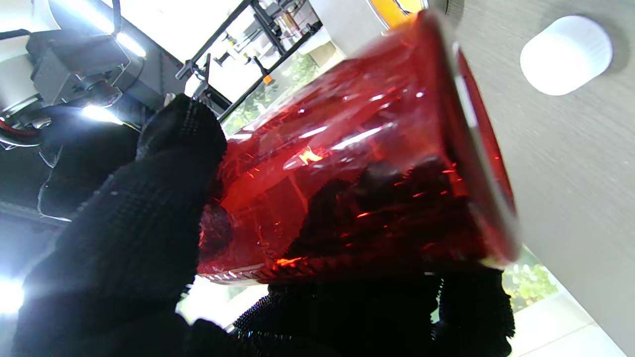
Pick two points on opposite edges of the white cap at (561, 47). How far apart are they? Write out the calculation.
Real size ≈ 3.1 cm
Edges: (548, 26), (584, 84)
Size in the image = √((584 - 548)² + (84 - 26)²) = 68 px
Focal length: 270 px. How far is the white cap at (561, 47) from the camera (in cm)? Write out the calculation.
Distance from the camera = focal length · real size / size in the image = 270 · 3.1 / 68 = 12.3 cm
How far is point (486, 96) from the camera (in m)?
0.227
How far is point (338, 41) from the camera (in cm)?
76.6
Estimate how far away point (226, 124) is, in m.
1.043
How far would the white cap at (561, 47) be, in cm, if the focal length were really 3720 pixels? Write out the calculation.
Distance from the camera = focal length · real size / size in the image = 3720 · 3.1 / 68 = 169.6 cm
